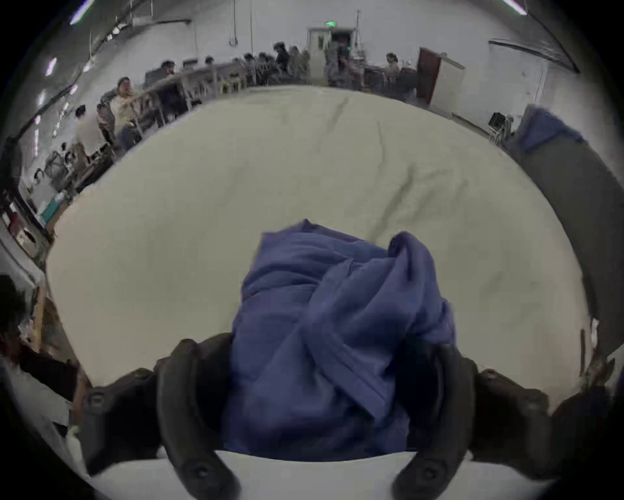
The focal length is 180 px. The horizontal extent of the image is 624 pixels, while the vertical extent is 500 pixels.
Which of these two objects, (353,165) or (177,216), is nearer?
(177,216)

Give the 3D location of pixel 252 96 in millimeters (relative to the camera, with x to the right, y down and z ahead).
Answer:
(-249, -636, 565)

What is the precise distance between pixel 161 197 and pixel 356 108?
1.832 feet

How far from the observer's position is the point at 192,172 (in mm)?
239

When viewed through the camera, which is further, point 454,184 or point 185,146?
point 185,146

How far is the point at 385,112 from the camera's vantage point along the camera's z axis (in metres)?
0.46

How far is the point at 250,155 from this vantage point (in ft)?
0.84

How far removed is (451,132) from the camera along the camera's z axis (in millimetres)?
474

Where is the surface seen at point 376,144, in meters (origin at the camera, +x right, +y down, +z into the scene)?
(0.118, -0.197, 0.294)

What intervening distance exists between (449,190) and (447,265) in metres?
0.15

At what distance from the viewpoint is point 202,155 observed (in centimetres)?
26.9

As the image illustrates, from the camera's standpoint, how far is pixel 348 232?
17.6 centimetres

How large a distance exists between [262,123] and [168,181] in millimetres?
237

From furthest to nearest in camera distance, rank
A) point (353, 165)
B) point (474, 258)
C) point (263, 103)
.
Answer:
point (263, 103) → point (353, 165) → point (474, 258)

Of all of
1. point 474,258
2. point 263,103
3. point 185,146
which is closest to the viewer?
point 474,258

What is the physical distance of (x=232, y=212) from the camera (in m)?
0.19

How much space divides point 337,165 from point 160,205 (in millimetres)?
260

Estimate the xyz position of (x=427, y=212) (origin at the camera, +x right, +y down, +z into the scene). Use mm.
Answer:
(143, -48, 199)

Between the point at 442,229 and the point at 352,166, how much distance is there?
147 millimetres

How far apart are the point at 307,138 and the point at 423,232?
0.25m

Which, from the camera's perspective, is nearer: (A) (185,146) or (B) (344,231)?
(B) (344,231)

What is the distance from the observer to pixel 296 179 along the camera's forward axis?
0.720ft

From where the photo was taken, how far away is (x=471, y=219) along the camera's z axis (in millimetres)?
200
